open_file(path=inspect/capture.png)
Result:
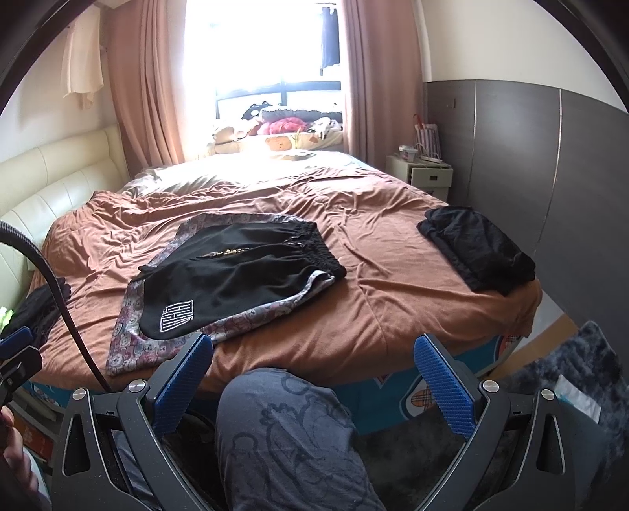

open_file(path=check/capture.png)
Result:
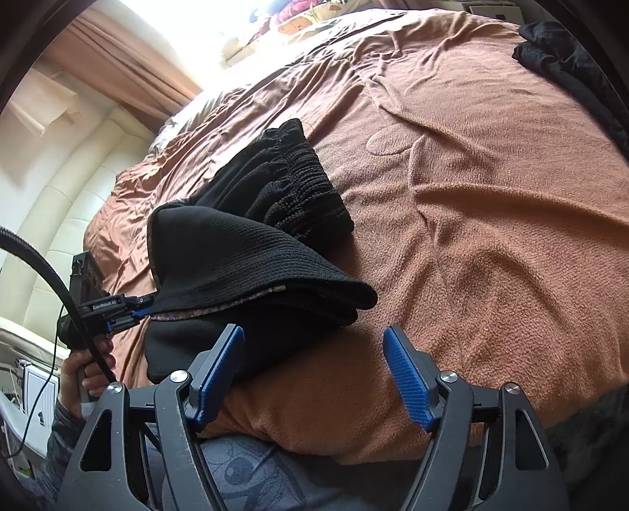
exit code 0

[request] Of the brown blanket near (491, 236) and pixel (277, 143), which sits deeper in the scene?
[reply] Pixel (277, 143).
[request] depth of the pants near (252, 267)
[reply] 6.5 in.
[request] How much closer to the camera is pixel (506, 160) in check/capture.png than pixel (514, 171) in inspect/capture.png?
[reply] 35.5 in.
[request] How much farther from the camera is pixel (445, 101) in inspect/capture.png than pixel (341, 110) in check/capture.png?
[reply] 44.3 in.
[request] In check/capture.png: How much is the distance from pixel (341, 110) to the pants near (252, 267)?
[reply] 11.2 in.
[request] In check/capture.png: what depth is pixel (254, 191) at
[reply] 9.0 in.
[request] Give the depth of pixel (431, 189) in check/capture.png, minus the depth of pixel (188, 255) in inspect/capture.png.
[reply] -19.2 in.
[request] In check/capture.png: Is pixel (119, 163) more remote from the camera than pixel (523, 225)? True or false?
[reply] True.
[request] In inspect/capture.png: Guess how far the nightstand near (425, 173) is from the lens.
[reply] 62.4 in.
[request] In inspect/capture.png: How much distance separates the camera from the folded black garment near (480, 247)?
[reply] 18.9 in.
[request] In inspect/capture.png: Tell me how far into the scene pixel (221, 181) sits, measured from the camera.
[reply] 47.5 in.
